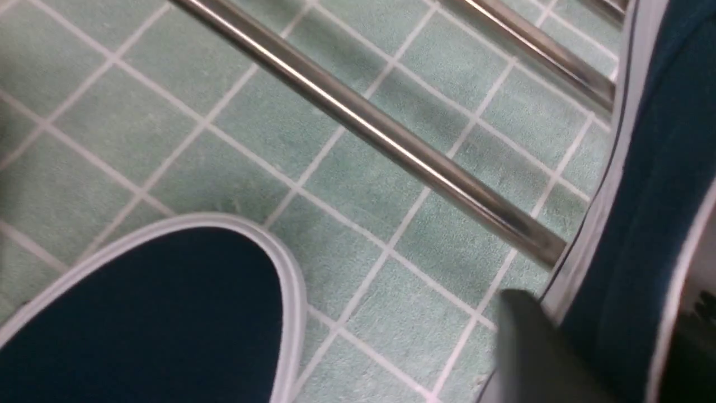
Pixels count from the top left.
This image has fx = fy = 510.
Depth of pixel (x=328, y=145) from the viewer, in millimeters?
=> Approximately 238 millimeters.
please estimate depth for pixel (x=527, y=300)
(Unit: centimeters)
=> Approximately 10.1 centimeters.
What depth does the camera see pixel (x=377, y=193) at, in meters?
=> Approximately 0.235 meters.
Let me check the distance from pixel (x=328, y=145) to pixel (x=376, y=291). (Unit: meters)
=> Approximately 0.071 meters.
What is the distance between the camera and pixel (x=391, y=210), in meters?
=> Approximately 0.234 meters.
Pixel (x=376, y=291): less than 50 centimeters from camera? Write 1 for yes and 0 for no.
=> 1
